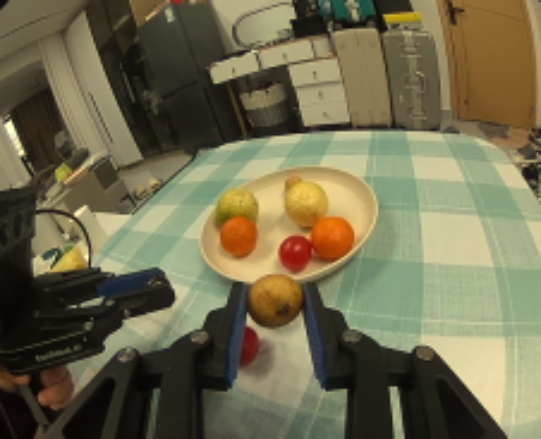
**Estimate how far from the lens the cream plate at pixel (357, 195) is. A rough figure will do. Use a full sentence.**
From where the picture was taken, the cream plate at pixel (357, 195) is about 267 mm away.

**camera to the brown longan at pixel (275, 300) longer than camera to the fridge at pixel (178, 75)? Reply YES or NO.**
NO

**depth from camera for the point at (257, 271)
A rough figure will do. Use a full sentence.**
The photo places the point at (257, 271) at a depth of 236 mm.

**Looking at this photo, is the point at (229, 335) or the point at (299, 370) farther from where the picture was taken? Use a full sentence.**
Of the point at (229, 335) and the point at (299, 370), the more remote from the camera is the point at (299, 370).

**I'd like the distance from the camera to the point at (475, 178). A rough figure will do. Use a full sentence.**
The estimated depth of the point at (475, 178) from the camera is 249 mm.

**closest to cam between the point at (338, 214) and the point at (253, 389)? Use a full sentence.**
Of the point at (338, 214) and the point at (253, 389), the shallower in depth is the point at (253, 389).

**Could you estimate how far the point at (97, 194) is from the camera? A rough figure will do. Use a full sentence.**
The estimated depth of the point at (97, 194) from the camera is 1033 mm.

